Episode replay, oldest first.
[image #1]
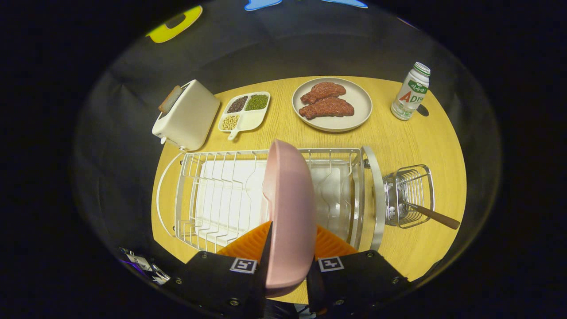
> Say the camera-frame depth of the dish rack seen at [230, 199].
314 millimeters
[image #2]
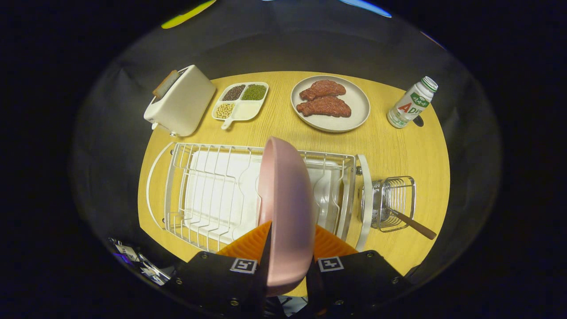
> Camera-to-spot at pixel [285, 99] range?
362 millimeters
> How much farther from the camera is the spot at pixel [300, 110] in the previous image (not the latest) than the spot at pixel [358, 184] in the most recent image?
57 millimeters
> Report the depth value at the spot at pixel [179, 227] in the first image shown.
241 millimeters
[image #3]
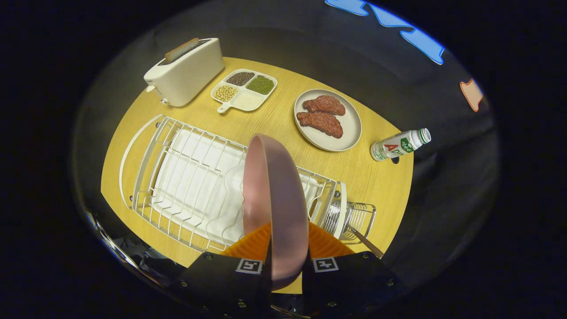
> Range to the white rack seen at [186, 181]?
277 millimeters
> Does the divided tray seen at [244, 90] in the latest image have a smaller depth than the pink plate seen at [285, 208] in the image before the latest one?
no
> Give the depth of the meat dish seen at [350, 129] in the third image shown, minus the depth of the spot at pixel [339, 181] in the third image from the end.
115 millimeters
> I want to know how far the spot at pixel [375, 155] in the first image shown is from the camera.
263 millimeters
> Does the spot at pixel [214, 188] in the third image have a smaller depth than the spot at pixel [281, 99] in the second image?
yes
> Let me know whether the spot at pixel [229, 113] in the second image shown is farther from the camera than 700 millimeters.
no
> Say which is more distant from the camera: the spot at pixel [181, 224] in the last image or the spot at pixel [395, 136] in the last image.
the spot at pixel [395, 136] in the last image
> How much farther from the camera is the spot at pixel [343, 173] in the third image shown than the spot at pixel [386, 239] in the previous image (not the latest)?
124 millimeters
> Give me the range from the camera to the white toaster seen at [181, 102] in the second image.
268 millimeters
